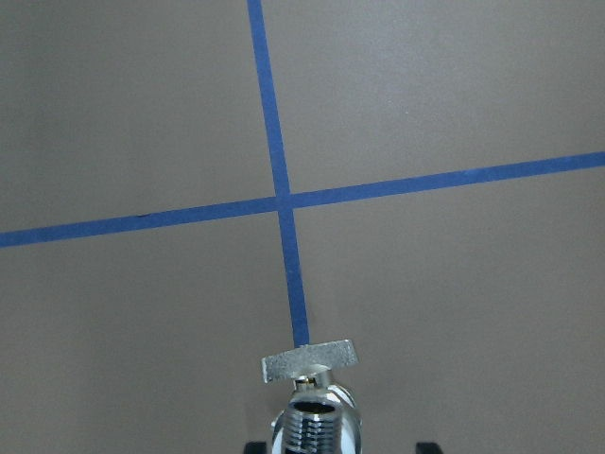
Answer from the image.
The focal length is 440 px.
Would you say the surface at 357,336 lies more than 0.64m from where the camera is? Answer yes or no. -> No
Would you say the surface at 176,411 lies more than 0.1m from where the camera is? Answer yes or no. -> Yes
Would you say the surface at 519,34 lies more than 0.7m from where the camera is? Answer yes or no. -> No
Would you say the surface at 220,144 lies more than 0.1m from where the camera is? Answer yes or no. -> Yes
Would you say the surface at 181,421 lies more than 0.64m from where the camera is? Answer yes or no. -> No
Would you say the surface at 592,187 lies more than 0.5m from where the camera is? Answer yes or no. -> No
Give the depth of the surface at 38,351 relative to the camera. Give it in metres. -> 0.276m
